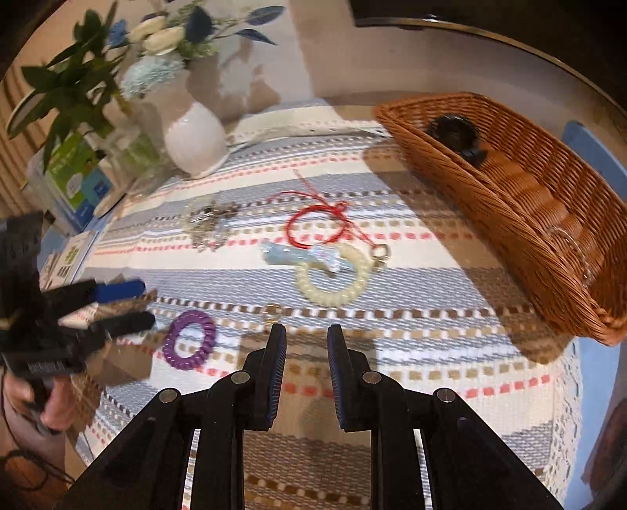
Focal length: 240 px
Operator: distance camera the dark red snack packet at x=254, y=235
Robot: I can't spot any dark red snack packet.
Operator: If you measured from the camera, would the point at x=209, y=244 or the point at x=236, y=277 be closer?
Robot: the point at x=236, y=277
